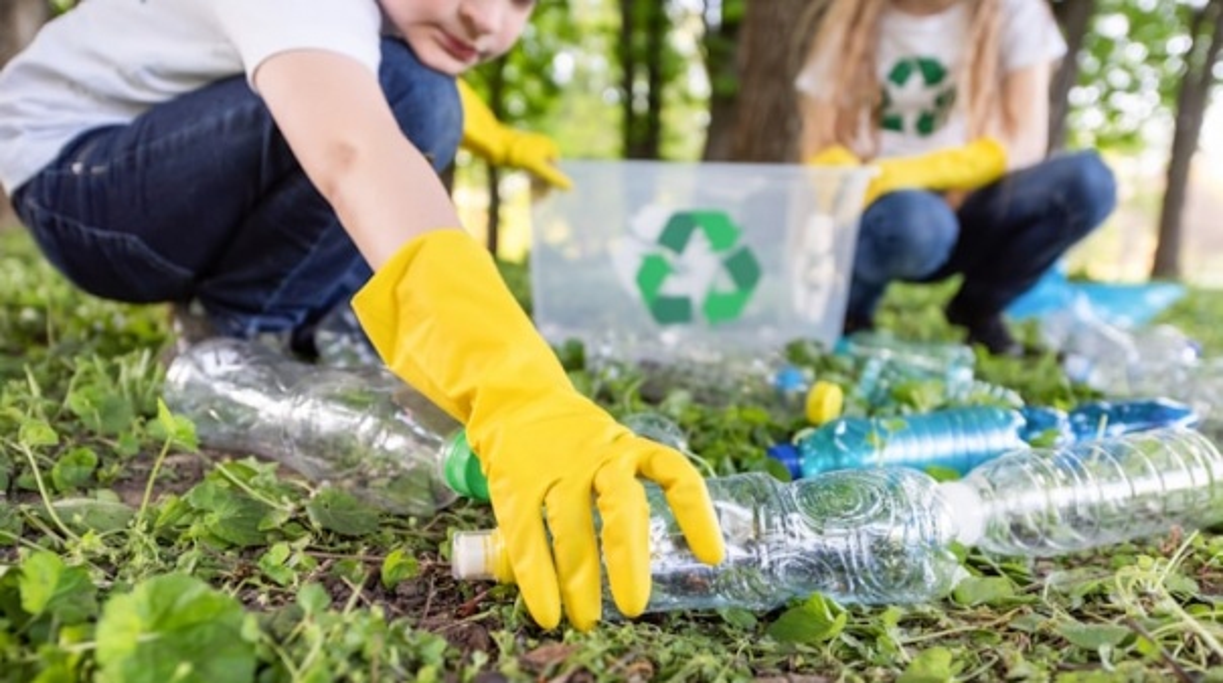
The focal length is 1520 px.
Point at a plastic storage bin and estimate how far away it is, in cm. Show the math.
Position in the image: (697, 256)
Edges: (531, 268), (855, 240)
Apparent size = sqrt((855 - 531)^2 + (268 - 240)^2) = 325 px
True size: about 35.6 cm
Depth = focal length * true size / apparent size = 1520 * 35.6 / 325 = 166.5 cm
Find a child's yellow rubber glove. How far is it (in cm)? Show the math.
Position in the image: (531, 432)
Edges: (397, 254), (648, 598)
Apparent size = sqrt((648 - 397)^2 + (598 - 254)^2) = 426 px
True size: about 25.6 cm
Depth = focal length * true size / apparent size = 1520 * 25.6 / 426 = 91.3 cm
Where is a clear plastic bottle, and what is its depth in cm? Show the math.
Position in the image: (788, 542)
Edges: (452, 566), (950, 534)
Apparent size = sqrt((950 - 452)^2 + (566 - 534)^2) = 499 px
True size: about 31.7 cm
Depth = focal length * true size / apparent size = 1520 * 31.7 / 499 = 96.6 cm
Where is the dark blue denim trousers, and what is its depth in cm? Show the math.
Position in the image: (219, 205)
Edges: (37, 242), (454, 153)
Apparent size = sqrt((454 - 37)^2 + (242 - 153)^2) = 426 px
True size: about 35.6 cm
Depth = focal length * true size / apparent size = 1520 * 35.6 / 426 = 127.0 cm
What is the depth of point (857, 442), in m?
1.167
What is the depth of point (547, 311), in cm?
168.6
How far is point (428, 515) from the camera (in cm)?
105.9
